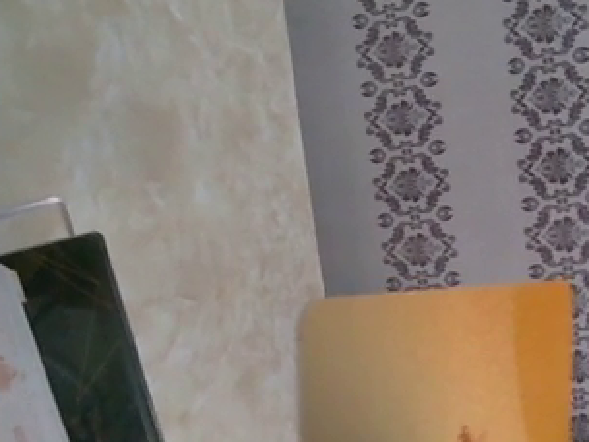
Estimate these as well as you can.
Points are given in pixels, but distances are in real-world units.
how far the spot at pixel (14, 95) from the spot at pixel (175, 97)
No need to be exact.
14 cm.

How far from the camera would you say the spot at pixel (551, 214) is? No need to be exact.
65 cm.

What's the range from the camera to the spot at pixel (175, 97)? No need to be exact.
47 cm.

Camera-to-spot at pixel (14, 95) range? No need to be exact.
35 cm.

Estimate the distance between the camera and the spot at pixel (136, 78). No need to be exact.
44 cm.

